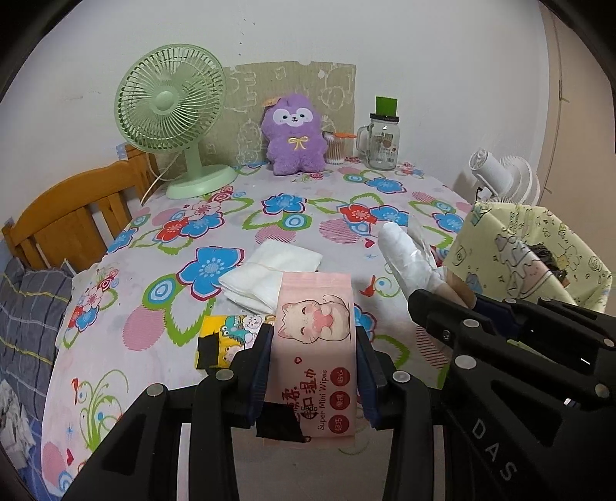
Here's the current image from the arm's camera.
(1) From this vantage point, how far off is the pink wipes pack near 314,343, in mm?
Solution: approximately 104 mm
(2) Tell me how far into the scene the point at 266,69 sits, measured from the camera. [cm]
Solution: approximately 42.6 cm
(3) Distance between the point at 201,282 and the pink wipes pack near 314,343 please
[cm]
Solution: approximately 18.3 cm
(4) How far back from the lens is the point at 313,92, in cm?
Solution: approximately 49.1 cm
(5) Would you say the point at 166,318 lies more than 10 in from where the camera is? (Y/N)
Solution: N
